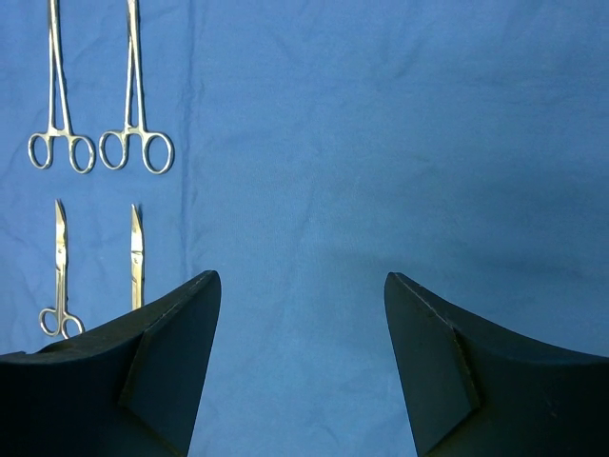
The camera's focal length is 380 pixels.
Ranking pixel (518,348) and pixel (132,176) by distance from the camera, which comes out farther? Answer in JSON. -> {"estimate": "pixel (132,176)"}
depth of pixel (96,242)
(in centimetres) Answer in JSON. -> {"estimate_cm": 32.2}
Could you estimate how far pixel (253,418) is from the camera in centimetres? Answer in JSON. -> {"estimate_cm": 29.5}
Give me the depth of pixel (339,365). (in centimetres) Answer in JSON. -> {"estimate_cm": 26.1}
What is the distance between pixel (343,134) and pixel (253,418), measured point to point in centimetres? Answer in JSON. -> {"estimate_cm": 22.7}
Which one is more distant from the lens: pixel (343,134) or pixel (79,130)? Answer in JSON. -> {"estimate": "pixel (79,130)"}
